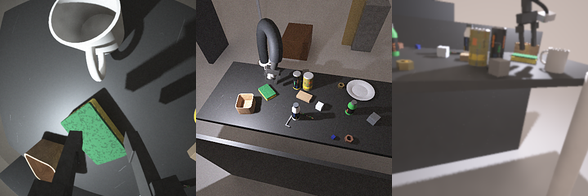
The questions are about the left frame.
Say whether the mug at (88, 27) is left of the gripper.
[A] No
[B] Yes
B
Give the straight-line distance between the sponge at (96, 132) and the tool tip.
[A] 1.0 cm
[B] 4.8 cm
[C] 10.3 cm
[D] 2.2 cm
B
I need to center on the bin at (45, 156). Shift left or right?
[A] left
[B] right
A
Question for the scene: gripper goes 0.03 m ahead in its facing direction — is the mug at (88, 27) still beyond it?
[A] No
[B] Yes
B
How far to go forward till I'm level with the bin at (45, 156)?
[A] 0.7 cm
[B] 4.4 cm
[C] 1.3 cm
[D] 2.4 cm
B
